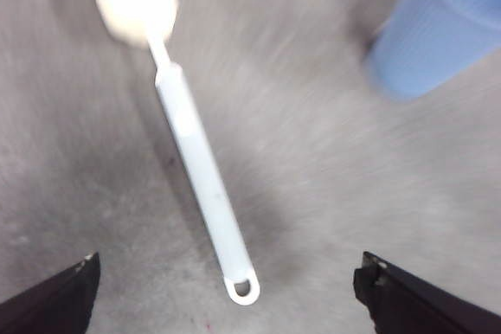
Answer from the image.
The fingertips would draw even with the brush handle located at (202, 183) after a forward move of 6 inches.
To reach the brush handle located at (202, 183), the hand has to go left.
